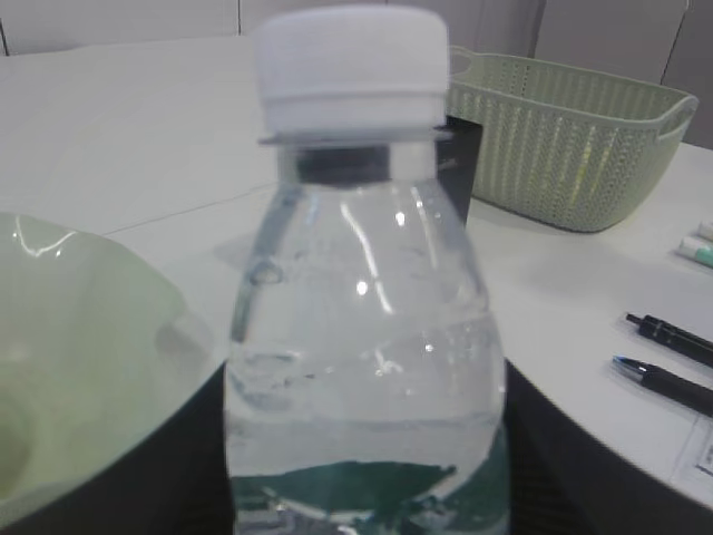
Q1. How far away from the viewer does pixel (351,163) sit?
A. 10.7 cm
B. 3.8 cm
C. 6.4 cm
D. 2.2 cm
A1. A

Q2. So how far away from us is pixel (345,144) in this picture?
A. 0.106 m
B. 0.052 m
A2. A

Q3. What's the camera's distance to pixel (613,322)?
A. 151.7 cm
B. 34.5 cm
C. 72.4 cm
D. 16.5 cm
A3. B

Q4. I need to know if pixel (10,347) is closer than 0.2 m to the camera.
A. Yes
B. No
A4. B

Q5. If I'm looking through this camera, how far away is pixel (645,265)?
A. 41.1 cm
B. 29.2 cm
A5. A

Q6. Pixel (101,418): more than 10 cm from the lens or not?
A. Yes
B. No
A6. A

